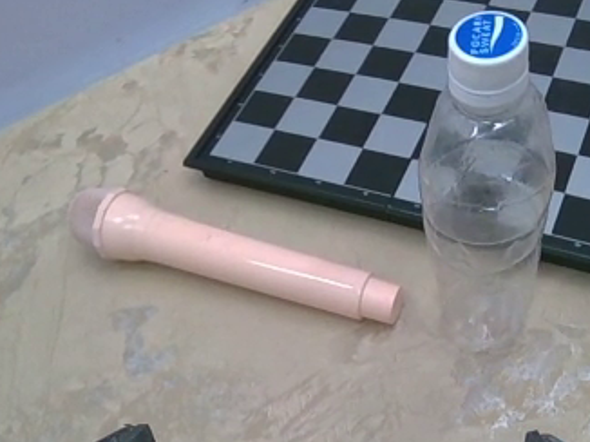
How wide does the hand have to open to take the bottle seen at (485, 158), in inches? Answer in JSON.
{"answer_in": 2}
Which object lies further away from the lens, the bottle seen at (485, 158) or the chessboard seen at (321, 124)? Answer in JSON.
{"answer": "chessboard"}
